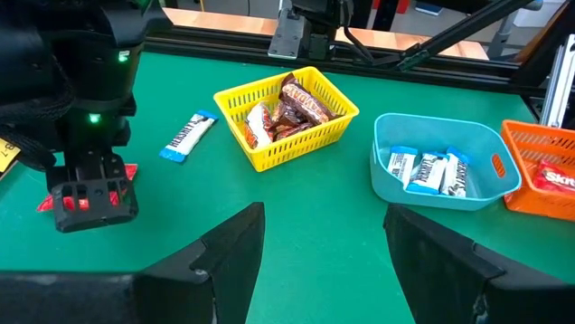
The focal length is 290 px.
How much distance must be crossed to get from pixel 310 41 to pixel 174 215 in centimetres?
35.0

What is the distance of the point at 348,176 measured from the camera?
36.7 centimetres

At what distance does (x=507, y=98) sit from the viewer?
491mm

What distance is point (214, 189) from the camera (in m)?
0.344

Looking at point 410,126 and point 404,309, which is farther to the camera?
point 410,126

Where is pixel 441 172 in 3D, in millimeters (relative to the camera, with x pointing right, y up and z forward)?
(184, -12, 346)

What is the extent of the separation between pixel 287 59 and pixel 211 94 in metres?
0.145

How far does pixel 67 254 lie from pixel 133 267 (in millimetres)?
68

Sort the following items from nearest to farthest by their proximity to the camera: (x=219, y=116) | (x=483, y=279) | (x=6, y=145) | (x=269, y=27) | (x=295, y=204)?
(x=483, y=279)
(x=6, y=145)
(x=295, y=204)
(x=219, y=116)
(x=269, y=27)

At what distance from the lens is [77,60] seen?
0.591 feet

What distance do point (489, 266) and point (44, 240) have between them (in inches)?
14.85

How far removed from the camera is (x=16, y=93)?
159mm

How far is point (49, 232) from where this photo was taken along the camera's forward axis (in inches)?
11.85

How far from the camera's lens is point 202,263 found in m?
0.061

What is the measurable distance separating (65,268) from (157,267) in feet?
0.980

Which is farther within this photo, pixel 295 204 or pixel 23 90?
pixel 295 204

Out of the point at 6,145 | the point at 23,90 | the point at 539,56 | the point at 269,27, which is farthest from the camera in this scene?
the point at 269,27

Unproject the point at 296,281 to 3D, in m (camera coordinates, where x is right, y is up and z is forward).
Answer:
(0.008, -0.116, 0.284)

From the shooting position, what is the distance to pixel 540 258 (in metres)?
0.313

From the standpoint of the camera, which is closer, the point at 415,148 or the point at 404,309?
the point at 404,309

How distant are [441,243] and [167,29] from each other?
0.219m

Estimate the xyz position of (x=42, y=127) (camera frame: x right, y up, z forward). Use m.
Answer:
(-0.172, 0.024, 0.204)

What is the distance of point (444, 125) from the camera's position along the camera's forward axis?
36.3 cm
